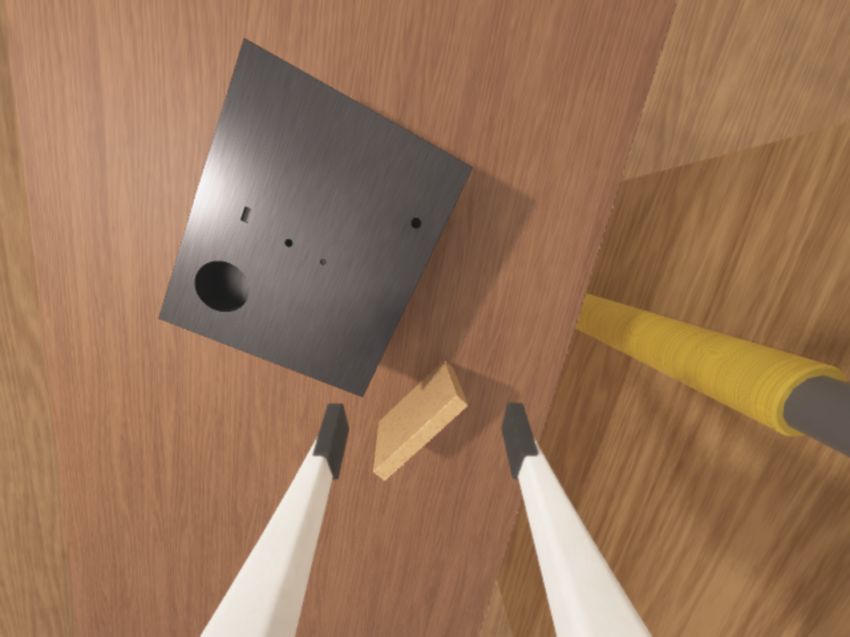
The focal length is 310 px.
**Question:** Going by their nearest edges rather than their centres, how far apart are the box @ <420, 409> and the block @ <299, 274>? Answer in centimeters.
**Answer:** 5.3 centimetres

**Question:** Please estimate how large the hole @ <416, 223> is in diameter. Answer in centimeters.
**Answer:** 0.7 centimetres

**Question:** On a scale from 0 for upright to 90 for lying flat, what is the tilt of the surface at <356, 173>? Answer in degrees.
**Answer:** 90 degrees

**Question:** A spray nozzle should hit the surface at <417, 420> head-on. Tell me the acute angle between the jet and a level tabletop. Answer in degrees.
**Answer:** 1 degree

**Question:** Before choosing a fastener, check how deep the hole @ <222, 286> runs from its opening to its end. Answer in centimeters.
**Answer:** 2.5 centimetres

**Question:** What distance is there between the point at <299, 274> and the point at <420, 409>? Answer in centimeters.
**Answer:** 15.2 centimetres

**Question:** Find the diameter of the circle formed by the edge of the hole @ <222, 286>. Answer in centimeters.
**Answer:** 3.5 centimetres

